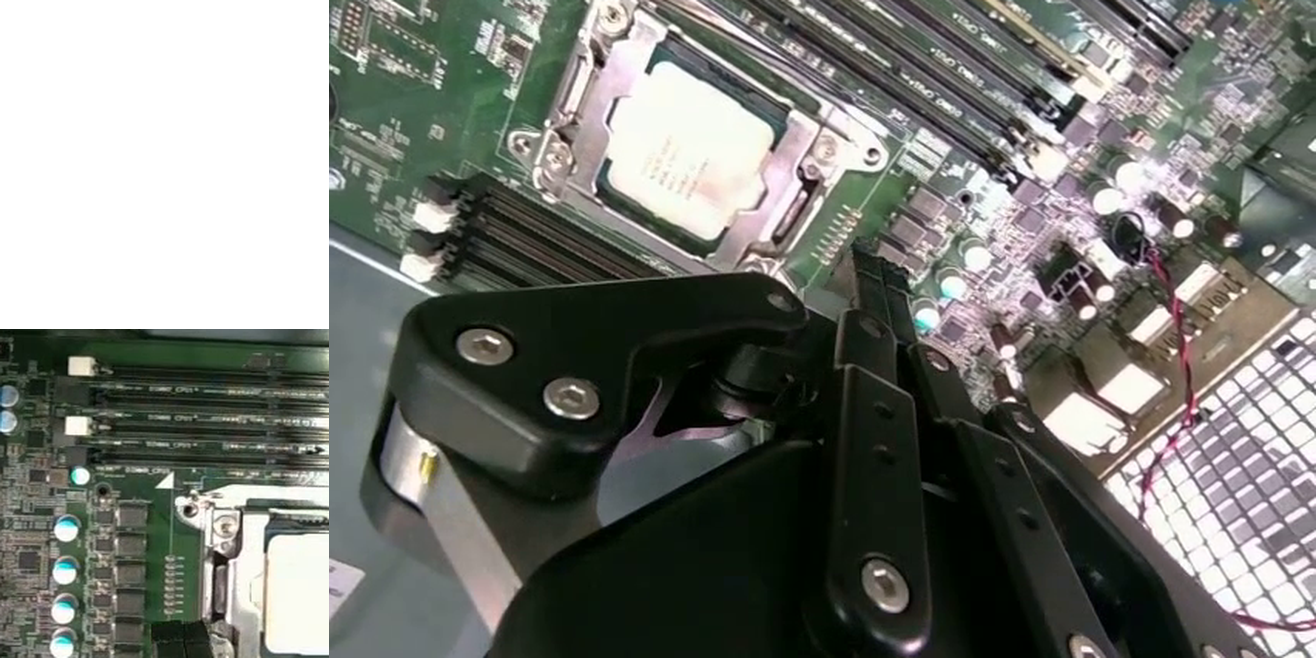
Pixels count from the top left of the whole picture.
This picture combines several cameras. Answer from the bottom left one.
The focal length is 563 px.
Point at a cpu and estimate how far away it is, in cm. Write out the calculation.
Position in the image: (321, 598)
Endpoints: (322, 531), (322, 655)
Size in pixels = 655 − 531 = 124 px
True size ≈ 4.5 cm
Distance from the camera = focal length × true size ÷ size in pixels = 563 × 4.5 ÷ 124 = 20.4 cm
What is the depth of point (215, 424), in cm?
20.8
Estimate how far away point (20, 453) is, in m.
0.204
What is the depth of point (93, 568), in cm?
20.5
